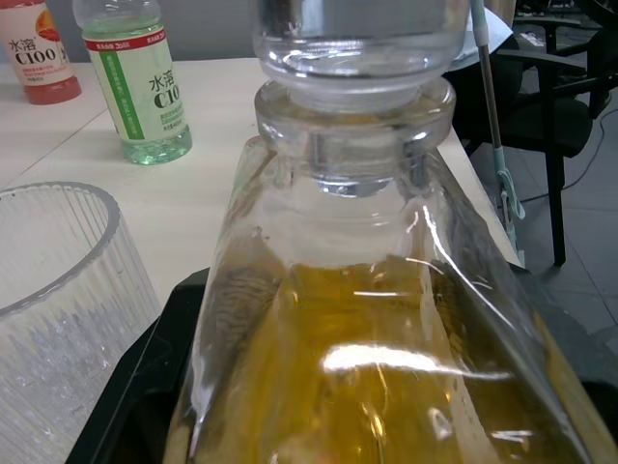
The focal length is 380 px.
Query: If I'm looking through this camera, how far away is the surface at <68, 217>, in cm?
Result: 13.2 centimeters
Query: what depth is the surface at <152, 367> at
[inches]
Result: 2.2 inches
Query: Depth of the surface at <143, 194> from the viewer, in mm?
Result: 293 millimeters
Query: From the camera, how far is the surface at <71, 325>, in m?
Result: 0.101 meters
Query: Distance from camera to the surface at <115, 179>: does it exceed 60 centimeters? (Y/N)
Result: N
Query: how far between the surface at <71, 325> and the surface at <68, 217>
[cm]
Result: 4.8 centimeters
